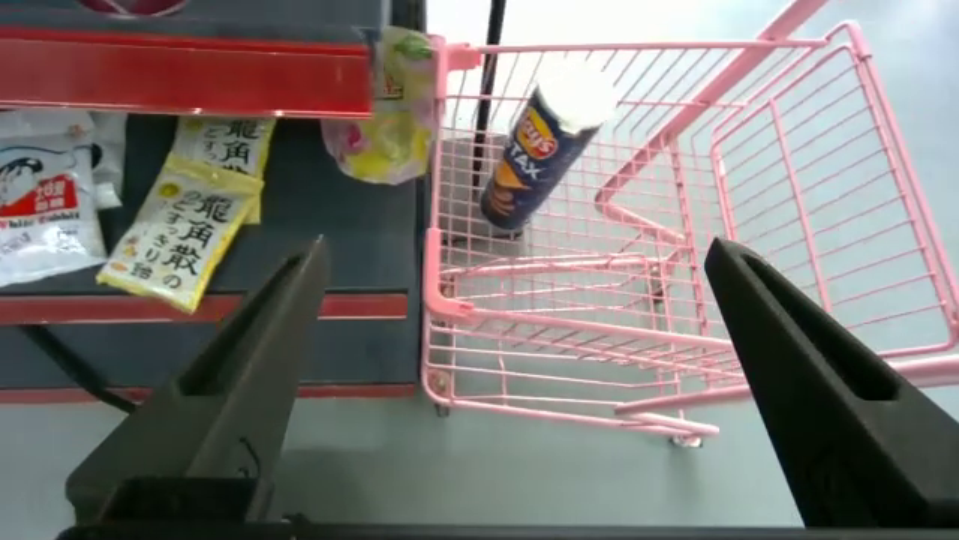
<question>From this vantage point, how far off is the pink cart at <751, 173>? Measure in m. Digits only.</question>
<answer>1.44</answer>
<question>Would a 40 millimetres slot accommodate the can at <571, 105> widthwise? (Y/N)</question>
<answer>N</answer>
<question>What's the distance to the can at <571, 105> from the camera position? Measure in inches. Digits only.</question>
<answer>16</answer>
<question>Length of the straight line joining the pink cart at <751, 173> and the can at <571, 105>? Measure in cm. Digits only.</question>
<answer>127</answer>
